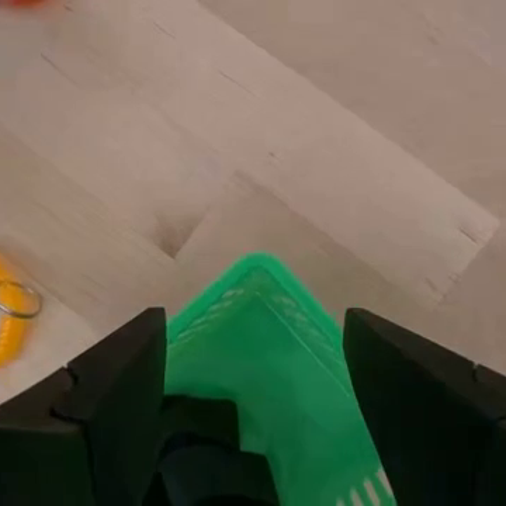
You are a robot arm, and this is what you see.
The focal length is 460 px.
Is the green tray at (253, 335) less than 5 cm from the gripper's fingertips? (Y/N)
N
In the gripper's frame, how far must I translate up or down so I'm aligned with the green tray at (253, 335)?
down: 4.6 cm
